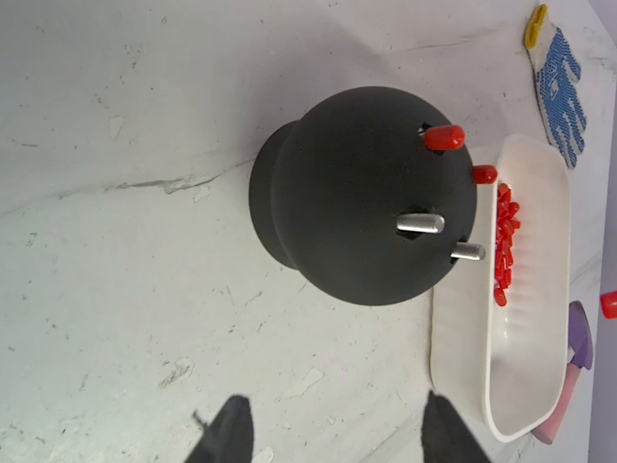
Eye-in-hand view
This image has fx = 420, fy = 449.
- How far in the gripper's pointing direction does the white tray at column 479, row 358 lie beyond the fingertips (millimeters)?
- 173 mm forward.
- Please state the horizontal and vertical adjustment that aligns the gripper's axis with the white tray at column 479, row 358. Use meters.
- You'd move 0.11 m to the right and 0.17 m down.
